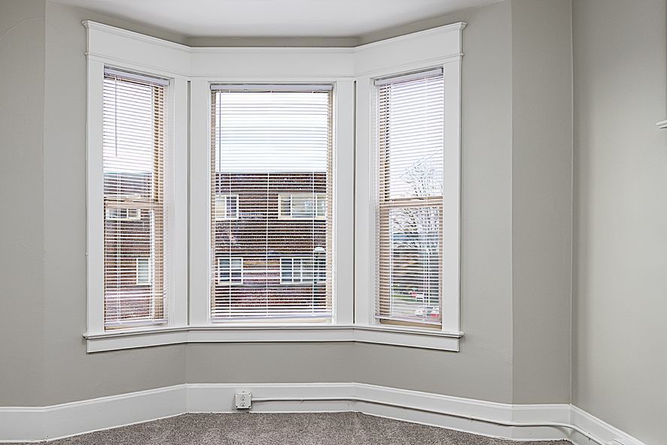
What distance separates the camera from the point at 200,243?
16.2 feet

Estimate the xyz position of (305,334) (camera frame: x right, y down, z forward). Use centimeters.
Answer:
(-19, 73, 495)

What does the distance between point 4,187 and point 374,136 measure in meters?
2.27

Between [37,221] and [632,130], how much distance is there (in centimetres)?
323

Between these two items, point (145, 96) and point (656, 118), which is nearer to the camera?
point (656, 118)

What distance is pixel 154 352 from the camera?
4.74 m

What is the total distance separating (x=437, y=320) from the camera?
4.71 m

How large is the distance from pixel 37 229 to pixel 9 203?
21cm

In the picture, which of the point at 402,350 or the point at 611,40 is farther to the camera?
the point at 402,350

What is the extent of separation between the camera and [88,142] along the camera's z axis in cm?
447

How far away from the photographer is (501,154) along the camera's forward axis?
4427 millimetres

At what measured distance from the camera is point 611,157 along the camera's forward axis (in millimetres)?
3913

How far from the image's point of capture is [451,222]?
15.1 ft

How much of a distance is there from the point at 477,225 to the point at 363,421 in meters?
1.41

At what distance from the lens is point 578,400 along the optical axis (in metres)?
4.27

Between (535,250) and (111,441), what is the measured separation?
8.70 feet

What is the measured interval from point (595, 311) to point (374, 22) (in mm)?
2177

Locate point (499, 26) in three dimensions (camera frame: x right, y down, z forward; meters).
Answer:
(0.96, -1.14, 4.43)

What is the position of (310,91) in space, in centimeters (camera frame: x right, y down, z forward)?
(-15, -87, 505)

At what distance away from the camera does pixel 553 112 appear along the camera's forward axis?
14.4 ft
